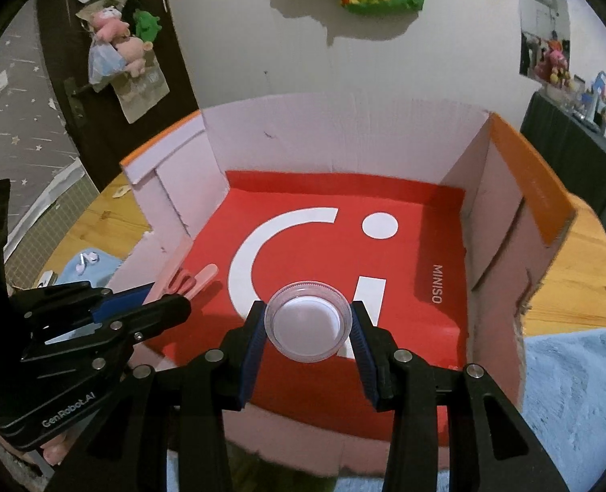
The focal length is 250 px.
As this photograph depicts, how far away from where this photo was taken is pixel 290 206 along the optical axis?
0.824 feet

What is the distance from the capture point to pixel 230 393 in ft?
0.21

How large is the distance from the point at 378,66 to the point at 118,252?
45.05 inches

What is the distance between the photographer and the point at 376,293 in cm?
17.1

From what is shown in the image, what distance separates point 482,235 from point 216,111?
0.27 metres

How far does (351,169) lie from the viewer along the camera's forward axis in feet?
0.73

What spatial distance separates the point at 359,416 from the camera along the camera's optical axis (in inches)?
4.47

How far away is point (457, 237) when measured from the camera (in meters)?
0.19

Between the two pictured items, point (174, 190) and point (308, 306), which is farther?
point (174, 190)

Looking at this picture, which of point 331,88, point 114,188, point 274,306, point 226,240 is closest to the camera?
point 274,306

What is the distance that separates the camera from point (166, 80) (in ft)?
3.32

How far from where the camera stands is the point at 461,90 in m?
0.77

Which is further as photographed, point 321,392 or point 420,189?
point 420,189

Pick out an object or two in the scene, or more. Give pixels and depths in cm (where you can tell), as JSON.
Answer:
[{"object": "round clear dish", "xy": [308, 324]}, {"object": "cardboard box", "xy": [349, 141], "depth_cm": 20.5}]

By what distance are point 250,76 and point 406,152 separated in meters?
1.26

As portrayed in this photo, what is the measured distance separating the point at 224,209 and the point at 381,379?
0.812ft

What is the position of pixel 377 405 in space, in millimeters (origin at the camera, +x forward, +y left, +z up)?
(65, -24, -51)

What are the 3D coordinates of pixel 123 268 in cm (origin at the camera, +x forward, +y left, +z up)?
(17.1, 15.3, -2.0)
